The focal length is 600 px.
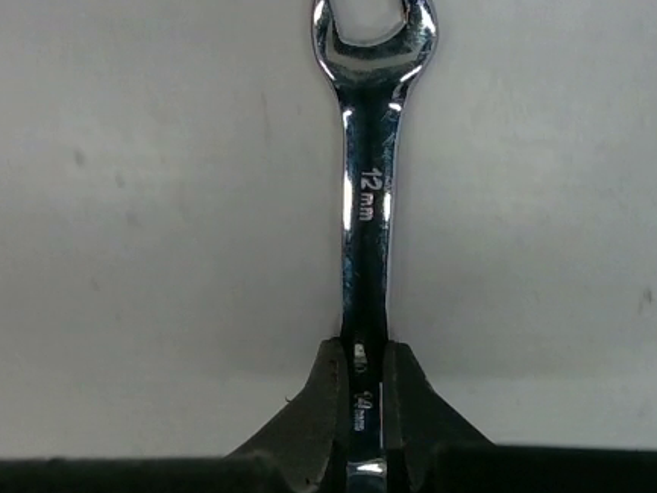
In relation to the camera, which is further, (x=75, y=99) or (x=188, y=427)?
(x=188, y=427)

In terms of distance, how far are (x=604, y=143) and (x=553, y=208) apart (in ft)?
0.059

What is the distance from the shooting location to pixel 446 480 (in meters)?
0.036

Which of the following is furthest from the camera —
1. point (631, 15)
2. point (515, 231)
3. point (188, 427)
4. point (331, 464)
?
point (188, 427)

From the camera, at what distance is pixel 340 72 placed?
4.79 inches

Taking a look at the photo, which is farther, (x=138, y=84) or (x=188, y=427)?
(x=188, y=427)

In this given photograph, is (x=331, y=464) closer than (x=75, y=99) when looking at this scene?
Yes

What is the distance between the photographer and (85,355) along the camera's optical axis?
154mm

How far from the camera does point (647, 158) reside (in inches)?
5.08

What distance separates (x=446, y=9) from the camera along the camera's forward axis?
11.7cm

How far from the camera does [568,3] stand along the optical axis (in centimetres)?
11.6

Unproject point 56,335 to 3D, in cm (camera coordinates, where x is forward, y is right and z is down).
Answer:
(15.1, -6.7, 2.2)

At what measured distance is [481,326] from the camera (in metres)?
0.149

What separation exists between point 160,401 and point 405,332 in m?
0.068

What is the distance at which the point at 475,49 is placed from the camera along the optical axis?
120 mm

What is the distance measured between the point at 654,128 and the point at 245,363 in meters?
0.112

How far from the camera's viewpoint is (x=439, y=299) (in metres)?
0.146

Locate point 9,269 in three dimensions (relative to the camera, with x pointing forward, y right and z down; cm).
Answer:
(14.3, -7.4, 0.5)

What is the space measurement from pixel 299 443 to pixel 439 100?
3.01 inches

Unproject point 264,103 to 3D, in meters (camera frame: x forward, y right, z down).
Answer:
(0.126, -0.013, -0.030)

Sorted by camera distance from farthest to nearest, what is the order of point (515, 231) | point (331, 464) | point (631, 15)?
point (515, 231), point (631, 15), point (331, 464)

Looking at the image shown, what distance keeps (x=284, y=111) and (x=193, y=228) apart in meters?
0.034

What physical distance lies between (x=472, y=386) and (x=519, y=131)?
0.069 meters
